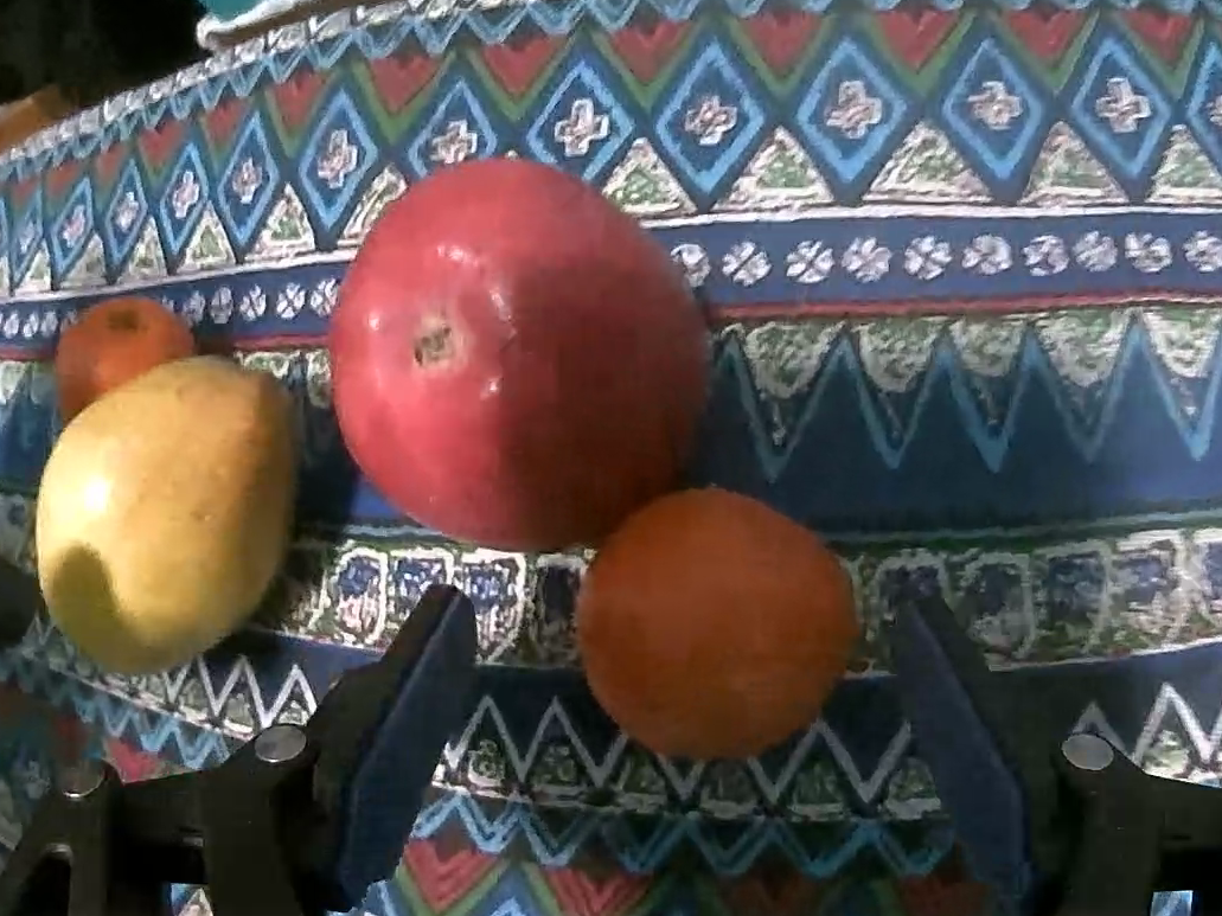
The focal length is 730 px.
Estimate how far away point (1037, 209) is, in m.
0.156
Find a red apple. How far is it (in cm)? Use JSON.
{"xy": [519, 348], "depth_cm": 10.9}
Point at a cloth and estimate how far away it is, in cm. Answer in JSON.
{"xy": [1086, 262], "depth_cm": 15.0}
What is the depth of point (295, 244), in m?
0.191
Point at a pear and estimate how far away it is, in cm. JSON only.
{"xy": [164, 503], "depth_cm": 11.8}
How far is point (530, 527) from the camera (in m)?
0.123
